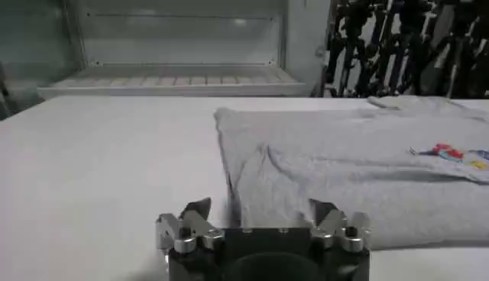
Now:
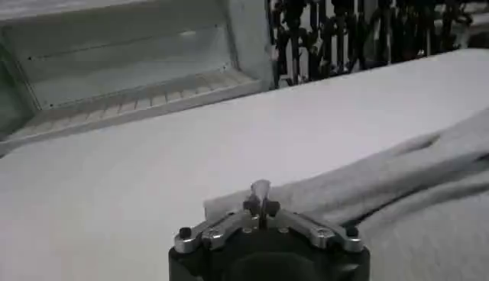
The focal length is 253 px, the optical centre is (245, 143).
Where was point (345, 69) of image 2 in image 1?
[396, 92]
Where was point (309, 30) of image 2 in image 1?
[367, 43]
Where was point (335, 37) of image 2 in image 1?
[393, 55]
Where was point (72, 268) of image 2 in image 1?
[71, 235]
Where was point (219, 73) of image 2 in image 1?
[263, 68]
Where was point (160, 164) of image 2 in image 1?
[186, 146]
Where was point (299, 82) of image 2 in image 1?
[344, 94]
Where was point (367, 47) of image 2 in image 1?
[426, 74]
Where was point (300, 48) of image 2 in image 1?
[354, 60]
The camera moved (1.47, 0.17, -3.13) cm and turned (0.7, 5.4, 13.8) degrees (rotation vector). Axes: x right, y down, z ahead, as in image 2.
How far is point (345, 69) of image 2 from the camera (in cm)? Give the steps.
In image 1: (396, 92)
Lens distortion: small
With the camera's turn undone = (396, 92) rotated by (-0.7, -5.4, -13.8) degrees = (350, 67)
Parallax in x = 350 - 345 = 5 px, too small to triangulate
Depth: about 130.2 cm
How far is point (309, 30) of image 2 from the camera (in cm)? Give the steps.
In image 1: (367, 43)
Lens distortion: small
With the camera's turn undone = (367, 43) rotated by (-0.7, -5.4, -13.8) degrees = (313, 28)
Parallax in x = 313 - 309 = 4 px, too small to triangulate
Depth: about 107.9 cm
